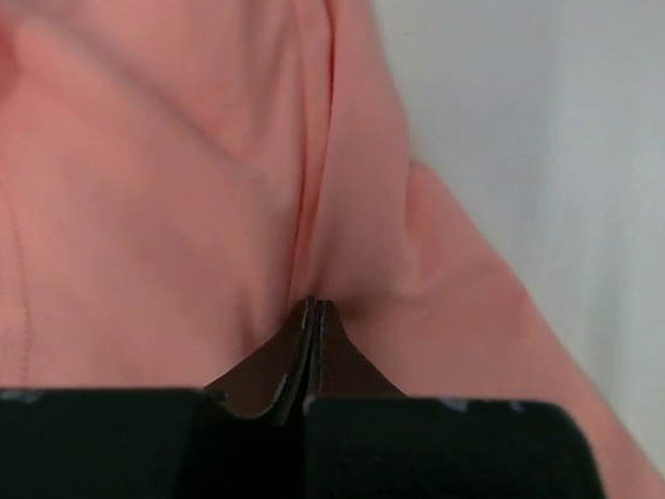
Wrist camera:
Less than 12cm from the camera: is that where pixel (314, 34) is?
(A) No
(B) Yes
A
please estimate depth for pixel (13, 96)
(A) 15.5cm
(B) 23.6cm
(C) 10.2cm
A
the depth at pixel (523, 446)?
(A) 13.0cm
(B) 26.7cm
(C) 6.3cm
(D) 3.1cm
D
